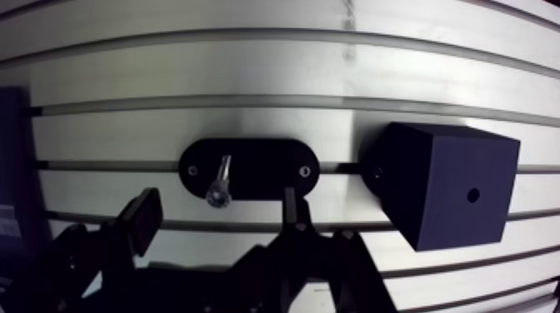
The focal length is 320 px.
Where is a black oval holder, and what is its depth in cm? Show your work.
Location: (275, 163)
Opposite edges: (178, 169), (319, 169)
Size in the image = 319 − 178 = 141 px
Actual size ≈ 10.4 cm
Depth = focal length × actual size / size in the image = 320 × 10.4 / 141 = 23.6 cm
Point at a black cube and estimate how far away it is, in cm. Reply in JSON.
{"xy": [438, 169], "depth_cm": 17.0}
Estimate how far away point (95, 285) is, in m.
0.27
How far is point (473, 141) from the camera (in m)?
0.17
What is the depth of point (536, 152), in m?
0.24
